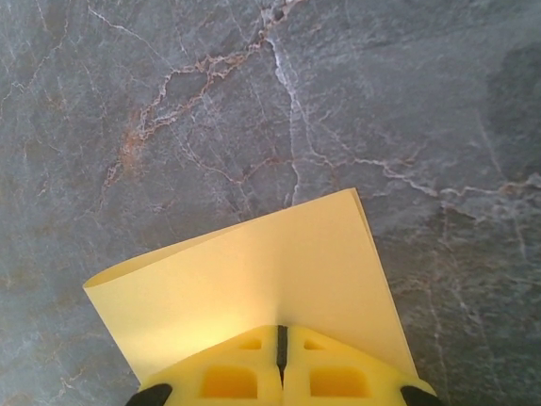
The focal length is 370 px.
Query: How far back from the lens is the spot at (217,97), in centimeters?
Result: 9.2
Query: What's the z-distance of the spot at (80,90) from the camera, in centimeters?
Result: 12.9
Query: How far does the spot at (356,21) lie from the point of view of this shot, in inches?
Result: 2.7
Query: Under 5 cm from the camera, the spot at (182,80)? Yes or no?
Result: no
